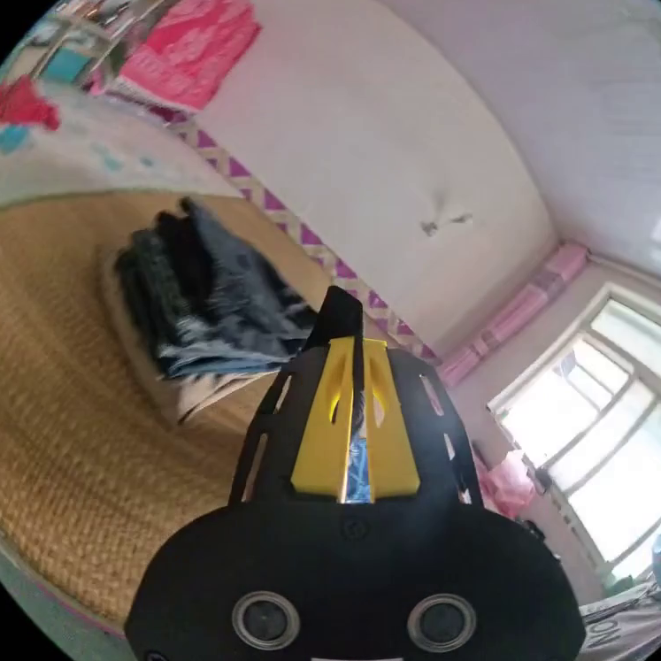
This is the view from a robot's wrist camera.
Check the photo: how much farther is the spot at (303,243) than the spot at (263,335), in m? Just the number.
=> 1.81
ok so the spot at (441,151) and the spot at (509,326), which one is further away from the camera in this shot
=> spot at (509,326)
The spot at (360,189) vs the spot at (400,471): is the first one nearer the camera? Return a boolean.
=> False
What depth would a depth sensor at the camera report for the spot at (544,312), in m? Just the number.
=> 2.15
